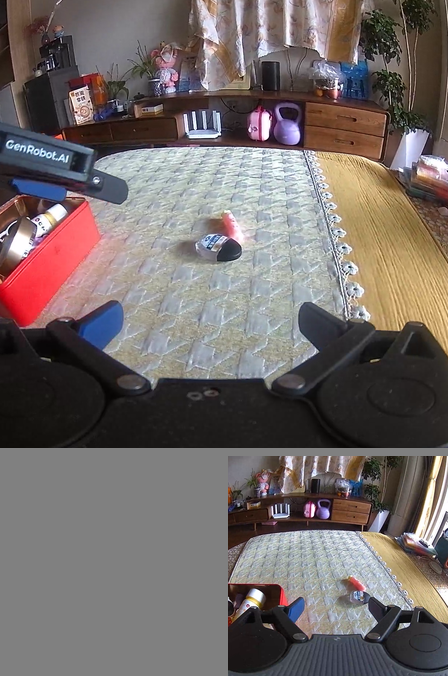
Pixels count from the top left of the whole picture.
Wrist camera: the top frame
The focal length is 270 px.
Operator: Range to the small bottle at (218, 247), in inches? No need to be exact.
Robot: 12 inches
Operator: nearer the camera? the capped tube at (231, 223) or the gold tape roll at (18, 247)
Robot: the gold tape roll
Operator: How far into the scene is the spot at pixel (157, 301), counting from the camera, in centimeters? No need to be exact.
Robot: 26 centimeters
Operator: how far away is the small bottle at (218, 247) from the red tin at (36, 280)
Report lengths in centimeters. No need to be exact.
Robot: 21 centimeters
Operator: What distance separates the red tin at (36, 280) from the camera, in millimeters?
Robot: 240 millimeters
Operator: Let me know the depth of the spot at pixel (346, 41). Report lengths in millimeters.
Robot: 1270 millimeters
